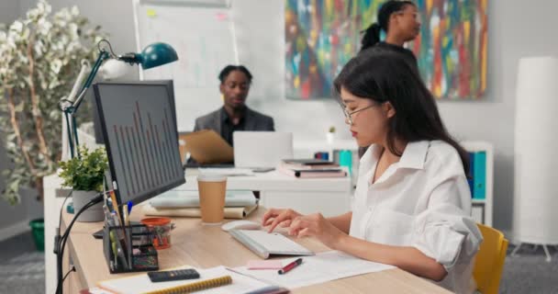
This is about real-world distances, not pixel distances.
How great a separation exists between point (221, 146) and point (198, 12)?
1.72 metres

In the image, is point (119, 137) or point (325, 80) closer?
point (119, 137)

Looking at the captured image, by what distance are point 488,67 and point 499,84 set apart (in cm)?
15

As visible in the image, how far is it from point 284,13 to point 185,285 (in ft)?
12.3

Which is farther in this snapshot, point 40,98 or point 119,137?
point 40,98

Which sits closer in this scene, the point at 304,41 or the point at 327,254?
the point at 327,254

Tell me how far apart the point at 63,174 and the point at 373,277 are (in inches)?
38.5

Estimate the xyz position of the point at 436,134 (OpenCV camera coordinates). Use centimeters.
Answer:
(37, -3, 151)

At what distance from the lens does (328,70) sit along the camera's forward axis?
4.61 metres

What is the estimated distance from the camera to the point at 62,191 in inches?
103

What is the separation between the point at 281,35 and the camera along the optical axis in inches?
183

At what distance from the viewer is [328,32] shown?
457 cm

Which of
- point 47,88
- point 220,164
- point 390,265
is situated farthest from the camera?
point 47,88

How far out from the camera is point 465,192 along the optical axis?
1382 millimetres

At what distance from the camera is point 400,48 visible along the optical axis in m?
3.49

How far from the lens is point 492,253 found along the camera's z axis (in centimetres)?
157

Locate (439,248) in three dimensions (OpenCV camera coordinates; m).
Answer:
(0.32, 0.20, 1.29)

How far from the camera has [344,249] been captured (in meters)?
1.35

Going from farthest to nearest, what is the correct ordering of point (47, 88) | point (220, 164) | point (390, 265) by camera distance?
point (47, 88) → point (220, 164) → point (390, 265)

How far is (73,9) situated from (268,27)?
1.35 meters

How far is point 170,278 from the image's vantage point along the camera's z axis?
113 centimetres

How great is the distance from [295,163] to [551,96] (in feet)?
6.81

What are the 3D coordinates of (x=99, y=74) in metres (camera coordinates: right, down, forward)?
(-1.18, -0.47, 4.23)
